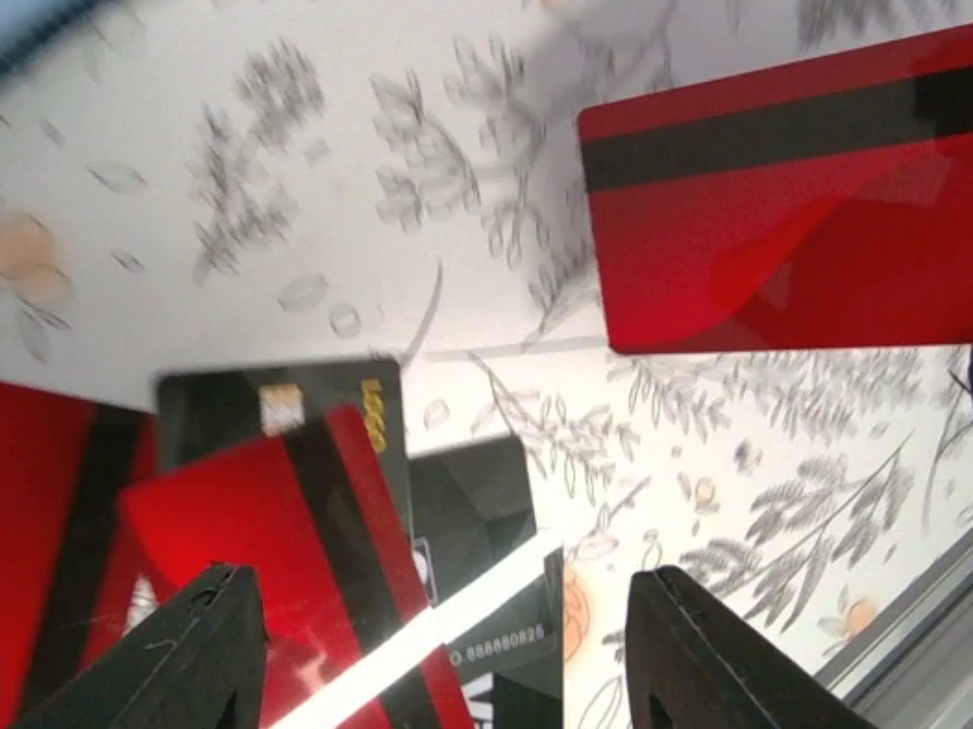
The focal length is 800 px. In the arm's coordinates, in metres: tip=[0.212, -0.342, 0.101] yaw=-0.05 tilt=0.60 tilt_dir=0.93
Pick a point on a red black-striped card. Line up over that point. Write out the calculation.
Red black-striped card: pixel (276, 507)
Spot straight below the gripper: (310, 498)
Gap right in the image ≈ -0.008 m
Gap up in the image ≈ -0.001 m
Image right, in the arm's axes = (cos(yaw), sin(yaw)) = (cos(-0.05), sin(-0.05)) = (0.999, -0.050)
Image up, in the arm's axes = (-sin(yaw), cos(yaw)) = (0.050, 0.999)
Move = gap right × image right + gap up × image up = -0.008 × (0.999, -0.050) + (-0.001) × (0.050, 0.999) = (-0.008, -0.001) m
Goal = tip + move = (0.212, -0.342) + (-0.008, -0.001) = (0.204, -0.343) m
Distance to move = √((-0.008)² + (-0.001)²) = 0.008 m
Already lined up (within 0.02 m)? 0.008 < 0.02, so yes
